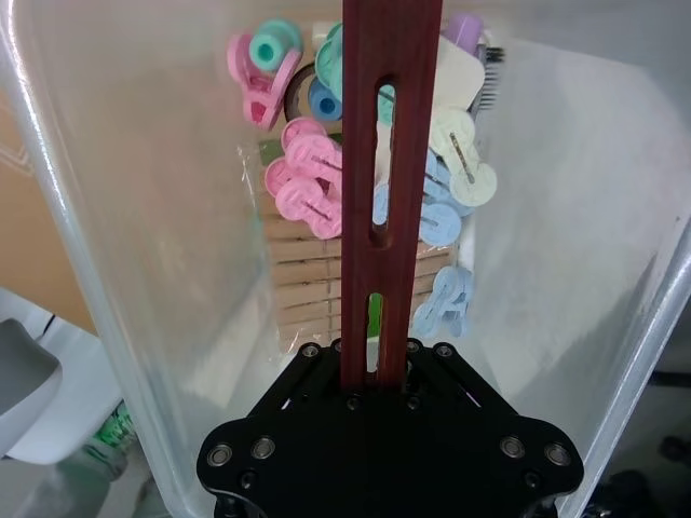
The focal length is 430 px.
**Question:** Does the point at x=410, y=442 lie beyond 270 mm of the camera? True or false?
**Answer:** false

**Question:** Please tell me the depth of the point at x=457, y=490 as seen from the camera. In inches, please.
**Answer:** roughly 3.9 in

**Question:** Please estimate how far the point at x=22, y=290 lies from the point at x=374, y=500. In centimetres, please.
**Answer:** roughly 49.8 cm

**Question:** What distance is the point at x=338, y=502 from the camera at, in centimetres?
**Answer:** roughly 9.6 cm

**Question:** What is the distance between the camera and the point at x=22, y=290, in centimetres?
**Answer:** roughly 44.9 cm

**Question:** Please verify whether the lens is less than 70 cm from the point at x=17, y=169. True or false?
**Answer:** true

